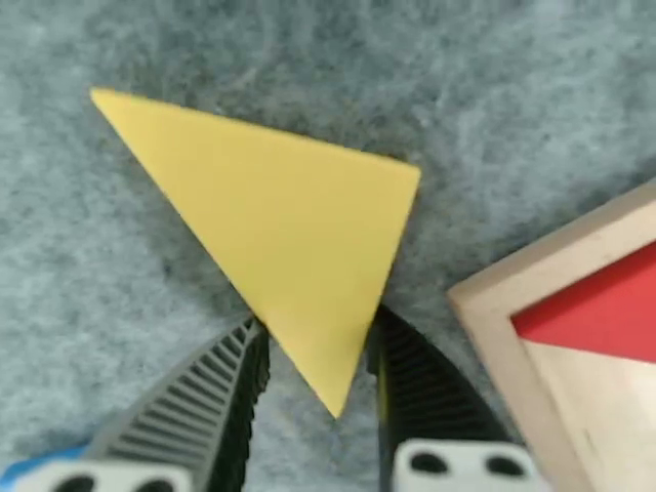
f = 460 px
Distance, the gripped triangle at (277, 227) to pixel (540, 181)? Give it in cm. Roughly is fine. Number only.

7

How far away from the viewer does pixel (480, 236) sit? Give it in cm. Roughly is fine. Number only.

12

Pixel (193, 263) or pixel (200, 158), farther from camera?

pixel (193, 263)

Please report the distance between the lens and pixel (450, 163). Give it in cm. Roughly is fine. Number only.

12

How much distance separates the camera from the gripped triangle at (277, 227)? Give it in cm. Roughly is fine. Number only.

11

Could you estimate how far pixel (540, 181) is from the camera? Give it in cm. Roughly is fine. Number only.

12

